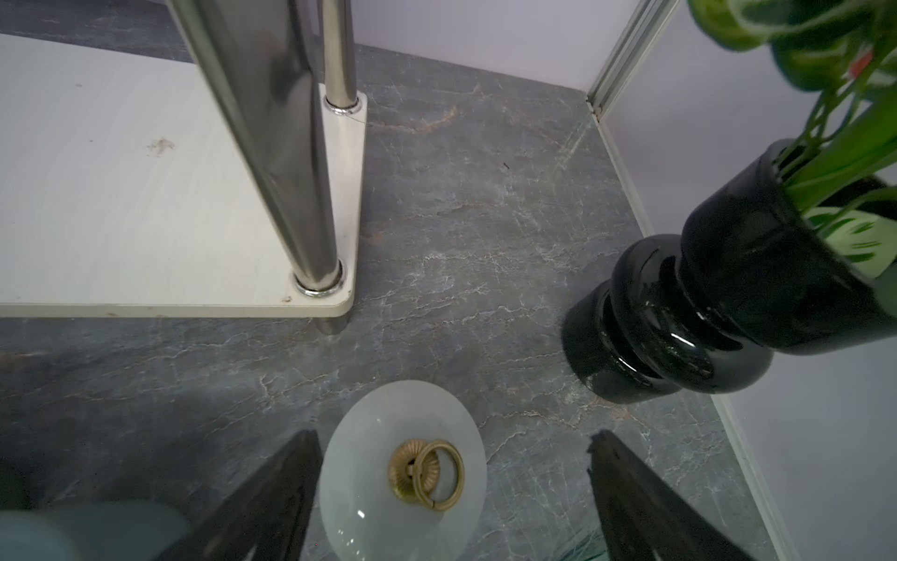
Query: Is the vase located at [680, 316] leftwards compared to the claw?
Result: No
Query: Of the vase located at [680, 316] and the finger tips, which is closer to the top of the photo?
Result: The vase located at [680, 316] is closer to the top edge than the finger tips.
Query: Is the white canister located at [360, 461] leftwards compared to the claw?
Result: Yes
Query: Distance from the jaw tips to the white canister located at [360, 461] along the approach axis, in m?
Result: The white canister located at [360, 461] is 0.028 meters ahead.
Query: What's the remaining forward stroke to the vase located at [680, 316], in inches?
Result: Around 3.9 inches to go.
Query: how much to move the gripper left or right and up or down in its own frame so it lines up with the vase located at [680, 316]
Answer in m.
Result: The alignment correction needed for the vase located at [680, 316] in gripper coordinates is 0.139 meters right and 0.021 meters down.
